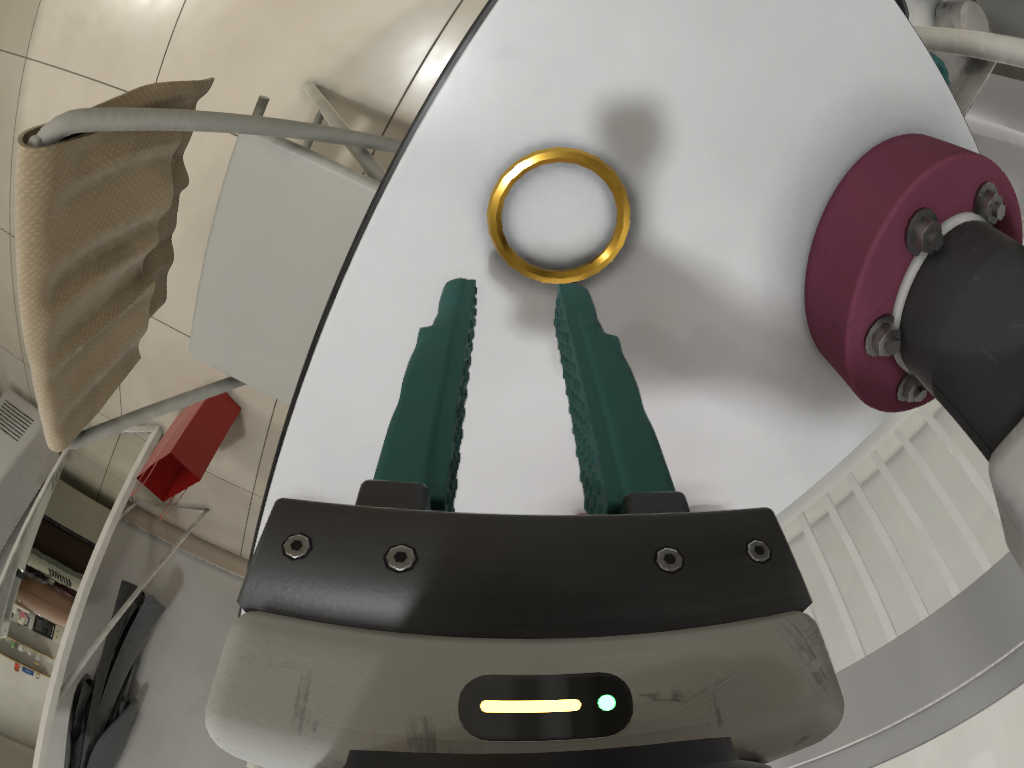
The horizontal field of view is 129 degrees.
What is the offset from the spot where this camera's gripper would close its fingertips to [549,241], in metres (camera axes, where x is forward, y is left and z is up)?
(0.042, -0.016, 0.037)

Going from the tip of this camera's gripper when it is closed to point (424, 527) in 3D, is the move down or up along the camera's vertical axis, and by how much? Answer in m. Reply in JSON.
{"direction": "down", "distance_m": 0.051}

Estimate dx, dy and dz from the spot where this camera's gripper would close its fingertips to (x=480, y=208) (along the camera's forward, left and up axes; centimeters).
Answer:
(3.2, 1.6, 5.0)

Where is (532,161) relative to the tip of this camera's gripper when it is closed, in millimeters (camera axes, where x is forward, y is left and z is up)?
(13, -7, 65)

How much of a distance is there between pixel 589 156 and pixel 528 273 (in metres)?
0.062

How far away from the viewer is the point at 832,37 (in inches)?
5.35

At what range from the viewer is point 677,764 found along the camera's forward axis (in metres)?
0.030

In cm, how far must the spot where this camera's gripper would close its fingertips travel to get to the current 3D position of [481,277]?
6.0

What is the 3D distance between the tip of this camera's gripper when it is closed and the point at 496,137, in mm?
78

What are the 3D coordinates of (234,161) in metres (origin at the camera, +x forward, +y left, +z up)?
(0.431, 0.333, 0.267)

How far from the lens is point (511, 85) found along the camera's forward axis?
0.164m

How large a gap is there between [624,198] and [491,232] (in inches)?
2.45

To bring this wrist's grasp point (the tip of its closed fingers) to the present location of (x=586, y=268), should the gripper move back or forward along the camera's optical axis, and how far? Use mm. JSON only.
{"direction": "forward", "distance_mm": 45}

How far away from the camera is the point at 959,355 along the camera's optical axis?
134mm

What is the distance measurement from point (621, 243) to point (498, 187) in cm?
6.2

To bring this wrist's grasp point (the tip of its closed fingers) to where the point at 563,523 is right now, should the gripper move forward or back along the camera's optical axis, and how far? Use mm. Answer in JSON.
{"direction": "back", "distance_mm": 102}

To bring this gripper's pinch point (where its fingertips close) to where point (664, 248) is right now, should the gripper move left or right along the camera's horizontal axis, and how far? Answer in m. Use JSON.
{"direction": "right", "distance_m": 0.074}

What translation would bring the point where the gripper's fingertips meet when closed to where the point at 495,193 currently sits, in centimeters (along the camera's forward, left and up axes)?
(2.2, 0.9, 5.3)

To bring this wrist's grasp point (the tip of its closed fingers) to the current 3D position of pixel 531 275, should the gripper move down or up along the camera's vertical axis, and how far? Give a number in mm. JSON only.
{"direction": "up", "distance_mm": 21}

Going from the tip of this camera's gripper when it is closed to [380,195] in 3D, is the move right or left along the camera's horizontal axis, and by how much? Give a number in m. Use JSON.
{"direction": "left", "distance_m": 0.063}
